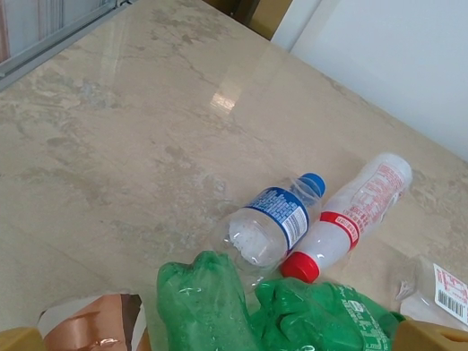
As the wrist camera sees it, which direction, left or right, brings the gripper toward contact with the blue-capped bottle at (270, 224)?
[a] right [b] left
a
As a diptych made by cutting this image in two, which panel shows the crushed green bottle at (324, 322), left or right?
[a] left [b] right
b
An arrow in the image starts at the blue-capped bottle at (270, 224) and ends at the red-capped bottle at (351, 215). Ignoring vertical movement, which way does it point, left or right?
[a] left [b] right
b
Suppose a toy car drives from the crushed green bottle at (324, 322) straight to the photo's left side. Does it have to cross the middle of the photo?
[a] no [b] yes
b
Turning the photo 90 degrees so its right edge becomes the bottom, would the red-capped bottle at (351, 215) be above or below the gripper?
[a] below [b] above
a
